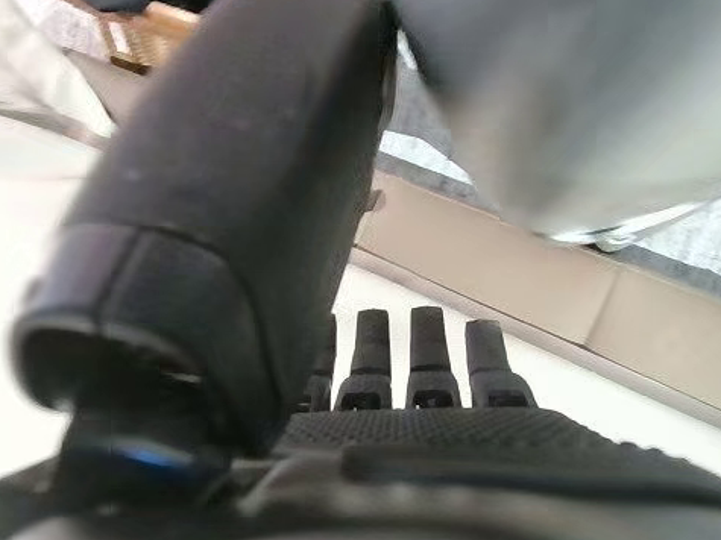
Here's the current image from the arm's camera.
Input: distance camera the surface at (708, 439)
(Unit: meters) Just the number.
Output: 0.268
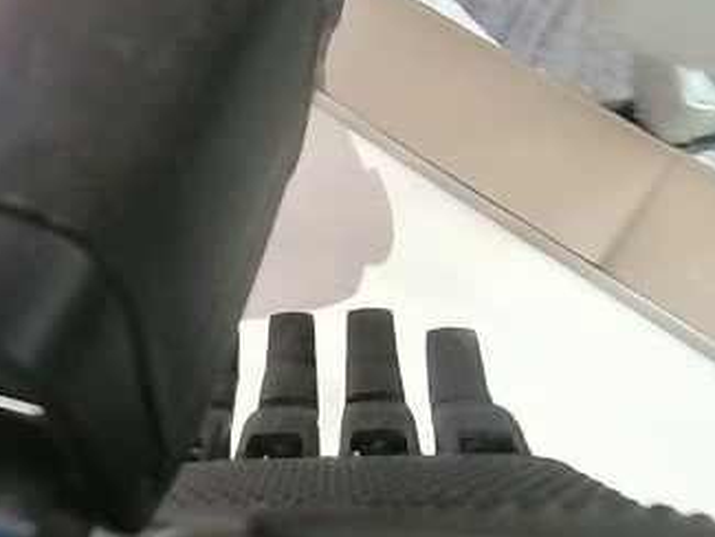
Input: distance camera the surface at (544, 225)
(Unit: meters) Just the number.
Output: 0.425
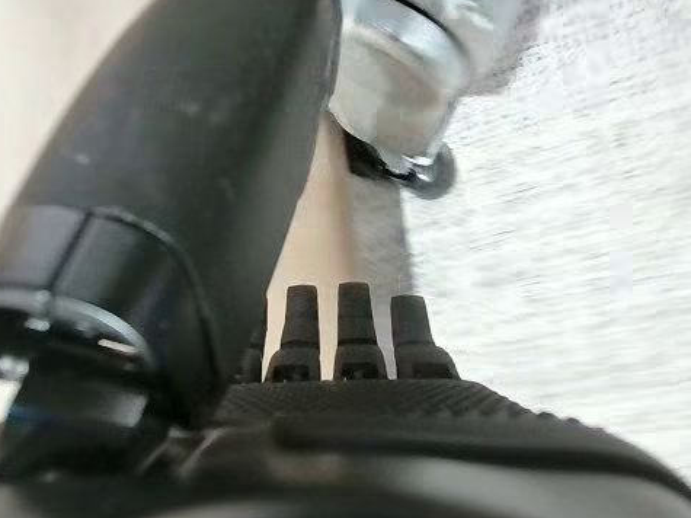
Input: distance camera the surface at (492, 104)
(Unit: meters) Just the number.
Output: 0.566
